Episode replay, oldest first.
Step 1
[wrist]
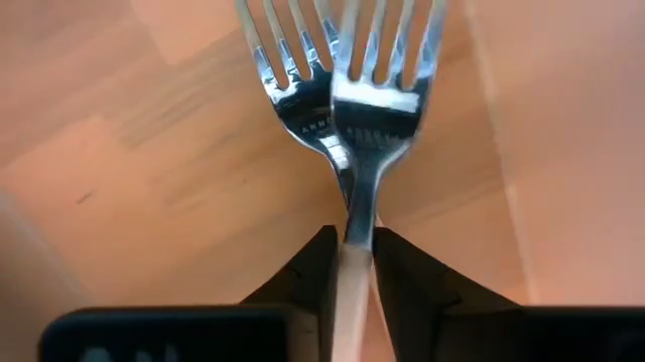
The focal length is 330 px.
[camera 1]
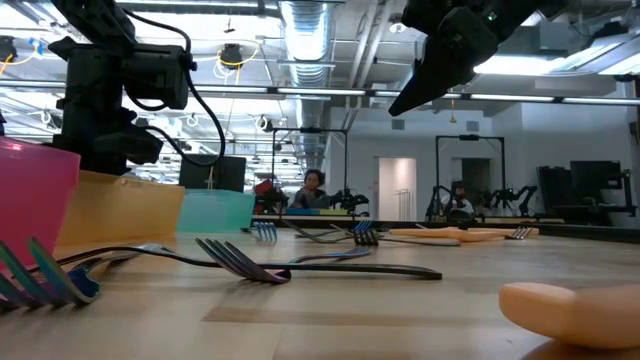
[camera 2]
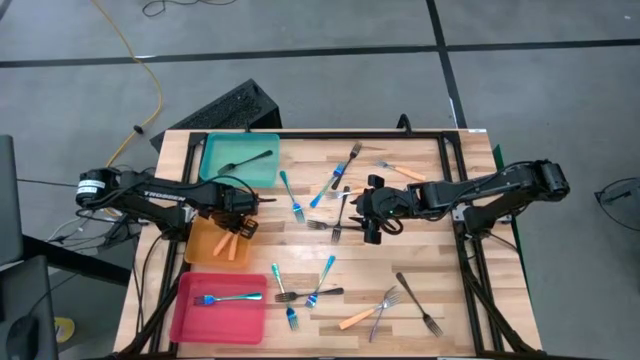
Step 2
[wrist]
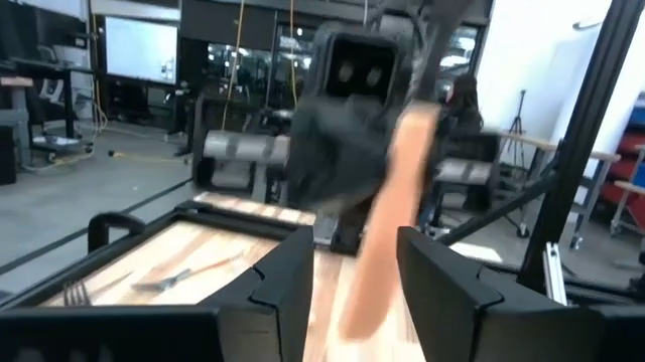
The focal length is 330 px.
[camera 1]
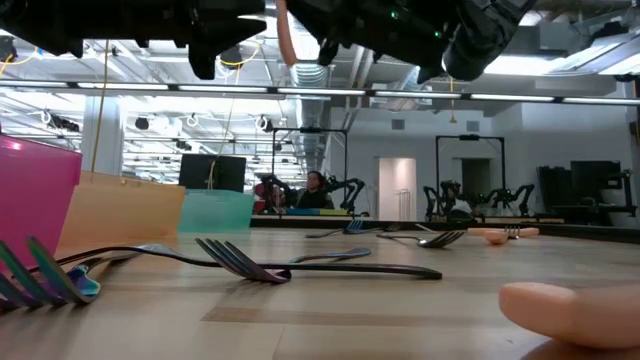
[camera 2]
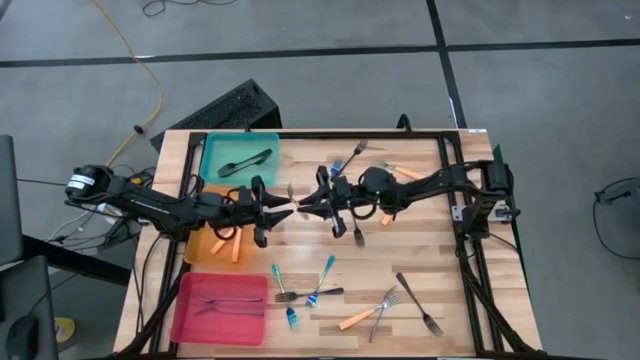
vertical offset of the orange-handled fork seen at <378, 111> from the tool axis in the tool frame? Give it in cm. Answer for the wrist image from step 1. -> up: 4.3
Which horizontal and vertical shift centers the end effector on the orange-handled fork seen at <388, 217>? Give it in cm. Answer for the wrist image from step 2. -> right: 1.4, up: 0.1
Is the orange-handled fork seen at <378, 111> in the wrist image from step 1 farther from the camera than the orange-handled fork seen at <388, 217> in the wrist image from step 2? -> No.
